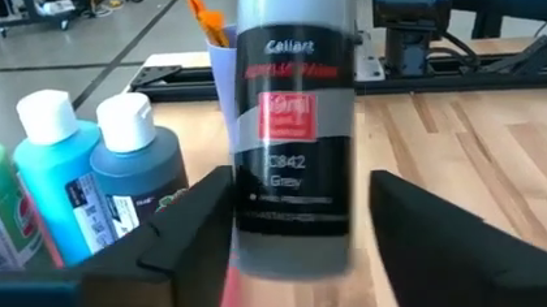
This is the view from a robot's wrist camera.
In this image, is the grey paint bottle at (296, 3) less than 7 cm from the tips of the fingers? yes
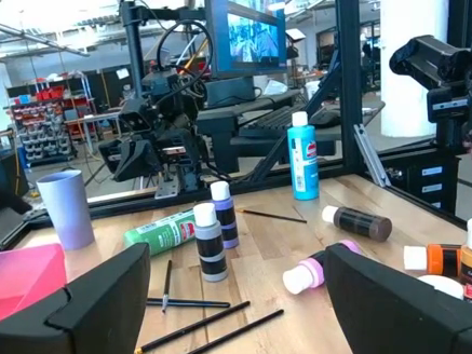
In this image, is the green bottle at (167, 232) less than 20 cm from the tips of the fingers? no
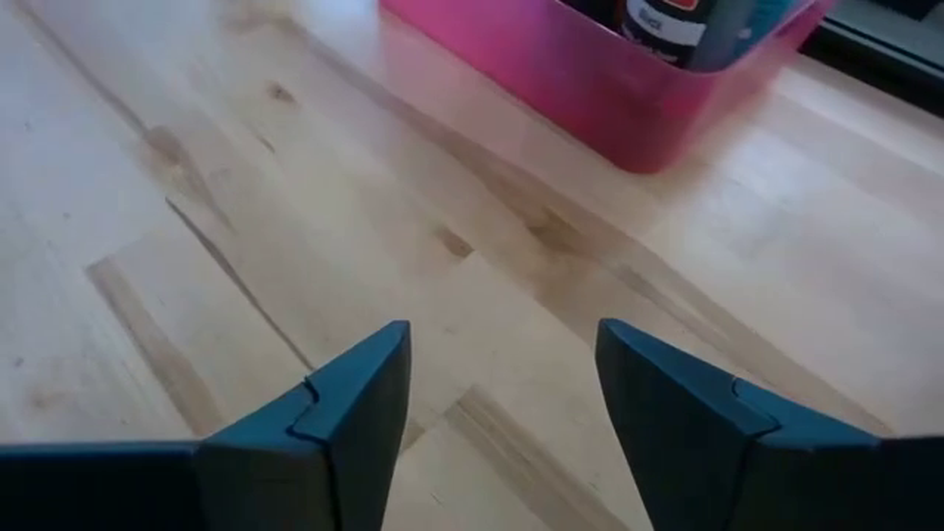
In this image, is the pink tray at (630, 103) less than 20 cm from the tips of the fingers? yes
